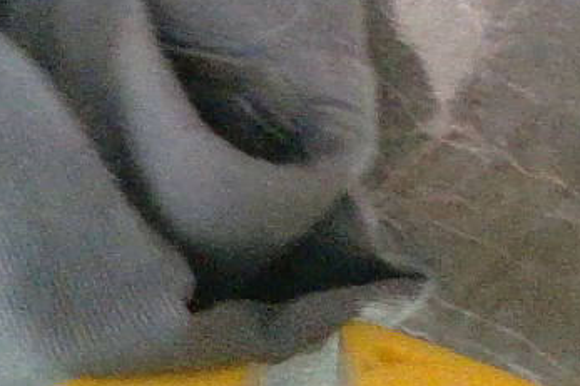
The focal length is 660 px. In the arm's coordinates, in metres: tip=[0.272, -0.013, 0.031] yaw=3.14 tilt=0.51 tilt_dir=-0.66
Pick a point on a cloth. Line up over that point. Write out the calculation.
Cloth: pixel (10, 45)
Spot straight below the gripper: (303, 352)
Gap right in the picture ≈ -0.040 m
Gap up in the picture ≈ 0.044 m
Picture right, in the arm's axes = (cos(yaw), sin(yaw)) = (cos(3.14), sin(3.14)) = (-1.000, 0.002)
Picture up, in the arm's axes = (-sin(yaw), cos(yaw)) = (-0.002, -1.000)
Move = gap right × picture right + gap up × picture up = -0.040 × (-1.000, 0.002) + 0.044 × (-0.002, -1.000) = (0.040, -0.044) m
New position = tip + move = (0.272, -0.013) + (0.040, -0.044) = (0.312, -0.057) m
Length of the move = √(0.040² + (-0.044)²) = 0.059 m
Lined up before moving (within 0.02 m)? 0.059 ≥ 0.02, so no
